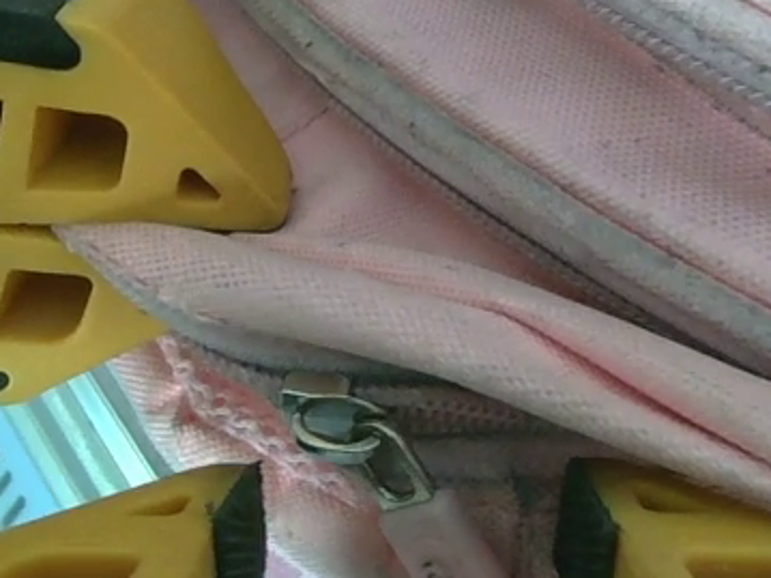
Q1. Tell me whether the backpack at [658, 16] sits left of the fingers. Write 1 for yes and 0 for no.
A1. 0

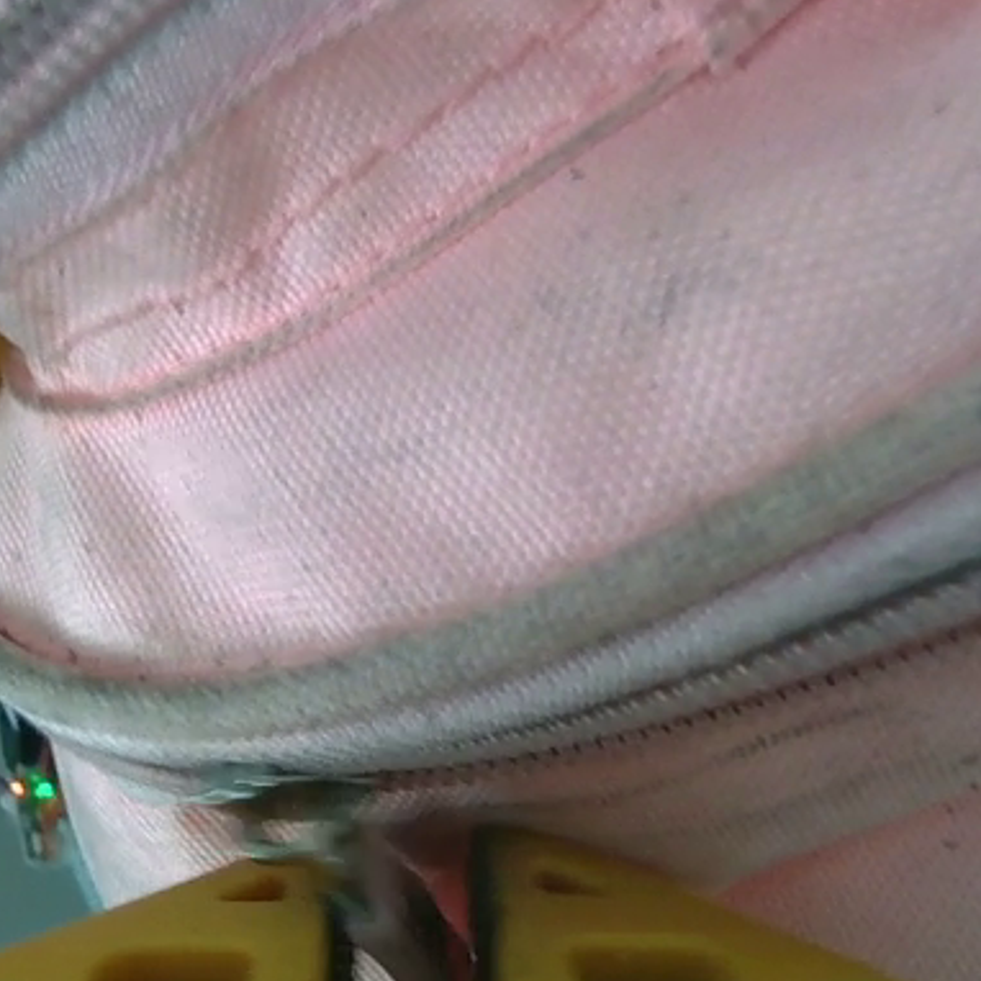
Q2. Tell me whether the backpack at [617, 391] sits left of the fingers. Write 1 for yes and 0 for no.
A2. 0

